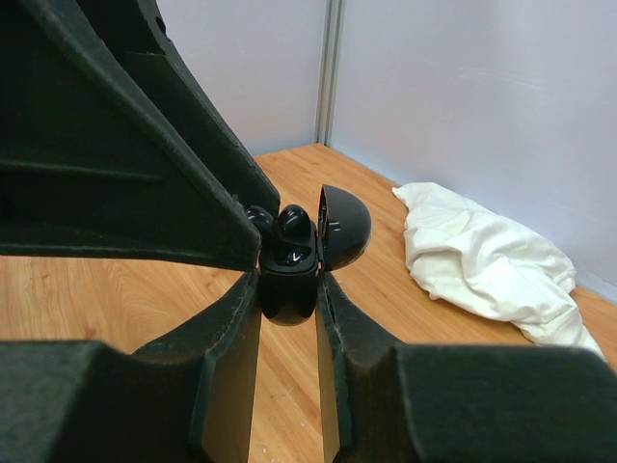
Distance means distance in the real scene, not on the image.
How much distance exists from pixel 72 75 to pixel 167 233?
0.153 feet

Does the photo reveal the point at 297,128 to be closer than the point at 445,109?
No

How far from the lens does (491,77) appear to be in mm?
593

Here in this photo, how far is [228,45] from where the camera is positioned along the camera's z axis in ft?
2.357

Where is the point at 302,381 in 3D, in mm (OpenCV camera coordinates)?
(-4, 154, 379)

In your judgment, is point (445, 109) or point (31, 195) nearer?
point (31, 195)

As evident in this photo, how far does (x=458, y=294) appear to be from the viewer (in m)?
0.469

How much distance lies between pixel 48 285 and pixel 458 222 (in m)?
0.558

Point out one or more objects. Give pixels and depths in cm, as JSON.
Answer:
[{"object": "glossy black charging case", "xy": [289, 289], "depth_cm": 11.9}]

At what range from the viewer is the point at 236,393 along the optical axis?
0.290 ft

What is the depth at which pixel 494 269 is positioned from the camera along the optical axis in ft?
1.565

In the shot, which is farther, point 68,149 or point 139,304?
point 139,304

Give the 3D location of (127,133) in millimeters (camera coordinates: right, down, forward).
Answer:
(-47, -25, 99)

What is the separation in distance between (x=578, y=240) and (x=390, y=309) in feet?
1.062

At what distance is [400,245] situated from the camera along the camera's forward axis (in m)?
0.594

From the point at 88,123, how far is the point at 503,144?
0.646 metres

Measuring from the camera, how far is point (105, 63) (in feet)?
0.296

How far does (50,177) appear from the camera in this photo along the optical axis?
102mm
